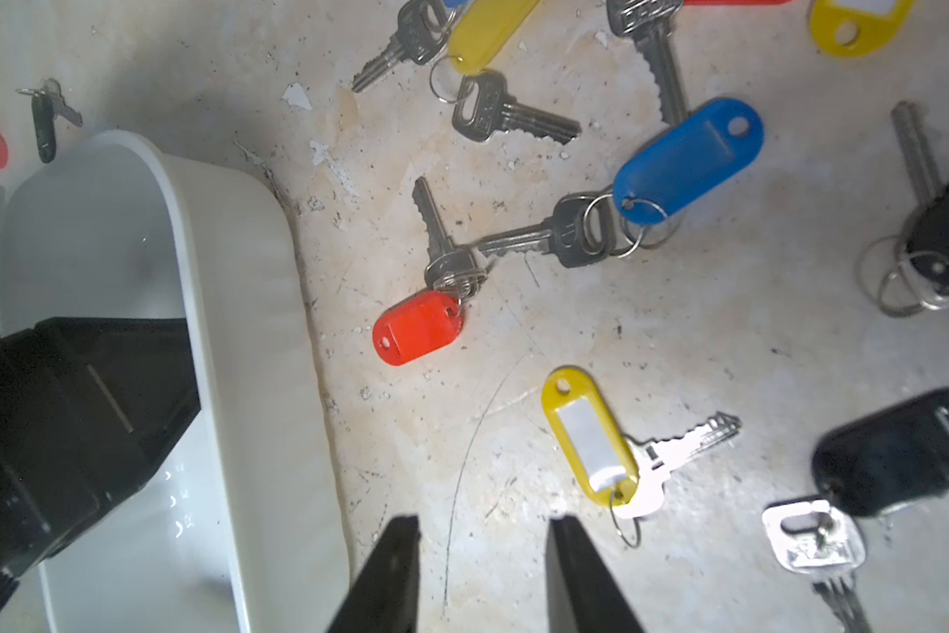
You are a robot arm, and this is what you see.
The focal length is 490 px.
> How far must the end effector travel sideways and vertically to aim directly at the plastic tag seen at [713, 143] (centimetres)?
Approximately 7.7 centimeters to the right and 5.3 centimeters up.
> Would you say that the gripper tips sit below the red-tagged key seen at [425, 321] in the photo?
Yes.
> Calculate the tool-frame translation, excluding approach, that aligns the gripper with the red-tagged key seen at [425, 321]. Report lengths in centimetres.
Aligning the claw with the red-tagged key seen at [425, 321] in the gripper's frame takes 1.6 centimeters to the left and 2.2 centimeters down.
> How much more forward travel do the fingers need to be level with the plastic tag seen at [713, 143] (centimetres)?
9.0 centimeters along the approach axis.
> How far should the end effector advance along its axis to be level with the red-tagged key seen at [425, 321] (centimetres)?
Looks like 11.2 centimeters.
